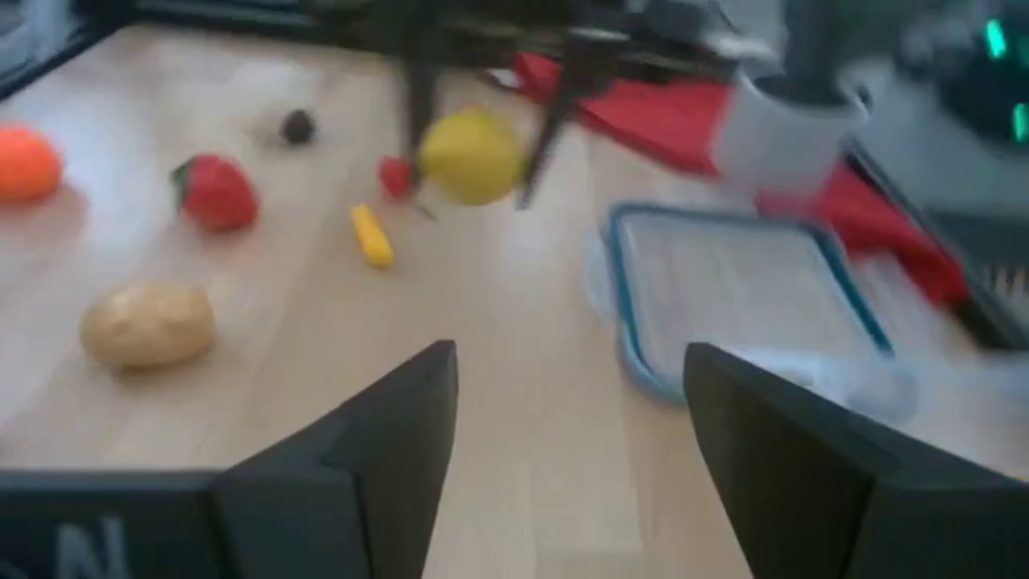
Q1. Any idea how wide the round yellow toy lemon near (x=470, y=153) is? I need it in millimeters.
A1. Looks like 45 mm.

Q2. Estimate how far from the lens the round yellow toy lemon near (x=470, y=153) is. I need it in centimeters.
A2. Maybe 22.1 cm.

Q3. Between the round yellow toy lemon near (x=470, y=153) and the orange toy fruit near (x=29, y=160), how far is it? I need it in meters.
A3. ~0.299 m

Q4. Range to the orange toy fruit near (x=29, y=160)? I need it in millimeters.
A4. Close to 320 mm.

